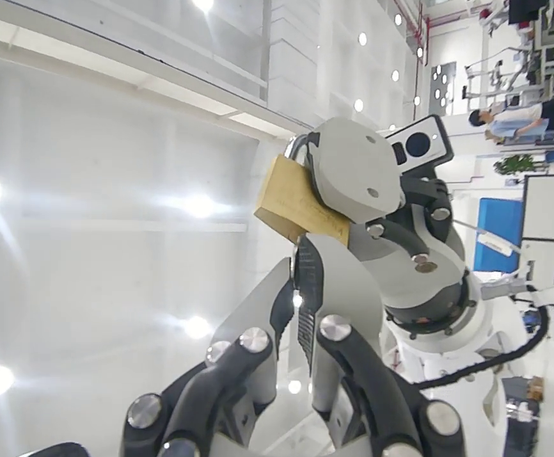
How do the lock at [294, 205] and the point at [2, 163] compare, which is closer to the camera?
The lock at [294, 205].
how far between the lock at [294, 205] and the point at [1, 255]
2.79 metres.
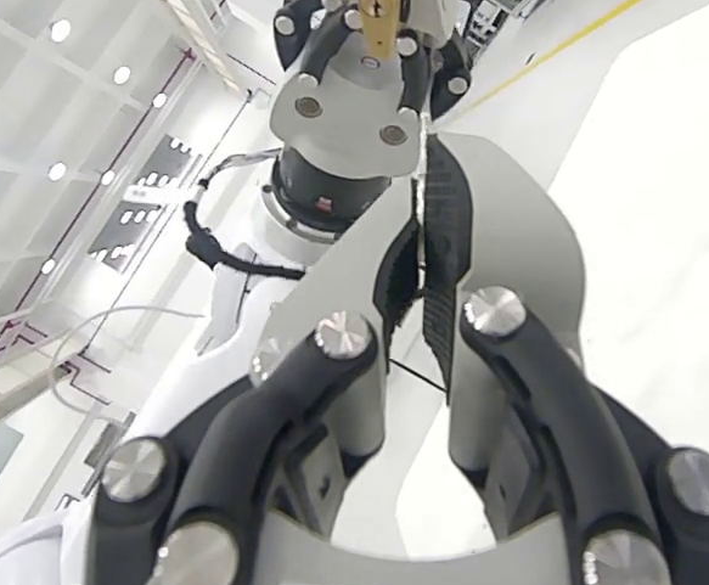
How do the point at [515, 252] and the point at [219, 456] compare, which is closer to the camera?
The point at [219, 456].
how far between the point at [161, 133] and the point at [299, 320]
7.87 metres.
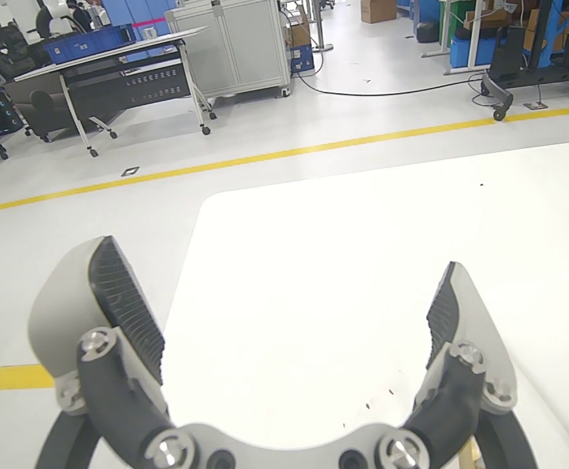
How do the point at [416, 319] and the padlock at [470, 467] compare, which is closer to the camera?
The padlock at [470, 467].
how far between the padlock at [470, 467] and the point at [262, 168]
1.96 metres.
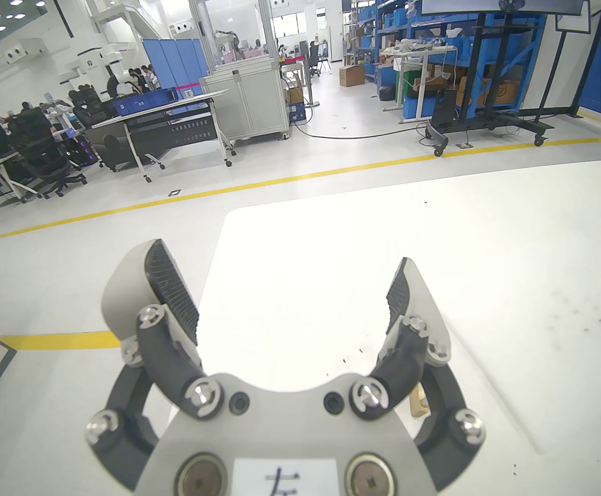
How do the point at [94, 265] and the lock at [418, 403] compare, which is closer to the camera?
The lock at [418, 403].
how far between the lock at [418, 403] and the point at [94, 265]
2.21 metres.
